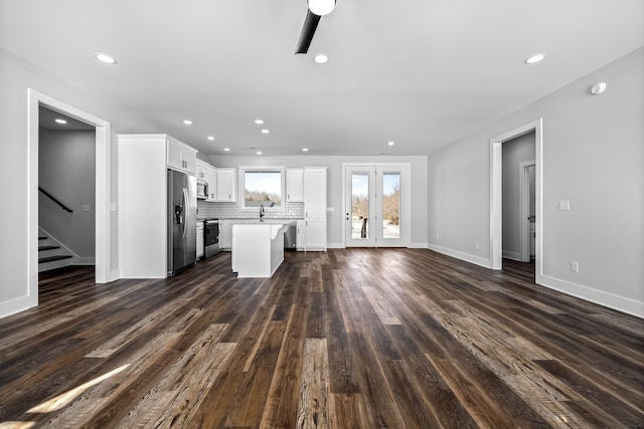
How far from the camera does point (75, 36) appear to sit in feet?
8.31

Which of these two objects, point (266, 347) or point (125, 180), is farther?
point (125, 180)

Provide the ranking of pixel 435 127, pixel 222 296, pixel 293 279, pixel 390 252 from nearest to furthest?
1. pixel 222 296
2. pixel 293 279
3. pixel 435 127
4. pixel 390 252

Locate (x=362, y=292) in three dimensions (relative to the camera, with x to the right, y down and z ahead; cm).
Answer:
(52, 100, 345)

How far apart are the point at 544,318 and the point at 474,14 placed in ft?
9.20

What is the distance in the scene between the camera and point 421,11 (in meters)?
2.18

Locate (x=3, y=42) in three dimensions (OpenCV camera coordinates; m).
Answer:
(-3.05, -1.65, 2.61)

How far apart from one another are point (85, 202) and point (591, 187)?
8128 mm

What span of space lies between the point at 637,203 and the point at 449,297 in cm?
206

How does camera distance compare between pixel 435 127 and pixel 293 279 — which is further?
pixel 435 127

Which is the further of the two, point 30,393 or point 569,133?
point 569,133

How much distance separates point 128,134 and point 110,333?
3372mm

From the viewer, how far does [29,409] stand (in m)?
1.37

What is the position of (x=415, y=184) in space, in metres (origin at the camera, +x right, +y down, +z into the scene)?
(2.74, -0.89, 8.00)

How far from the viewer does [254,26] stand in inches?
94.1

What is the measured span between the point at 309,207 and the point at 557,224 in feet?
17.2

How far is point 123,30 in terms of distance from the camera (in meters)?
2.43

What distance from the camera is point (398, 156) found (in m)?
7.96

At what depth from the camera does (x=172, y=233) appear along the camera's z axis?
14.6ft

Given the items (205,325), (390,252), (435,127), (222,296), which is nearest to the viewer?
(205,325)

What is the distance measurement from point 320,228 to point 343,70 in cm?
483

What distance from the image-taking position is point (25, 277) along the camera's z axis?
2863mm

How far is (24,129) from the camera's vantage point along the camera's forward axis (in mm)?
2877
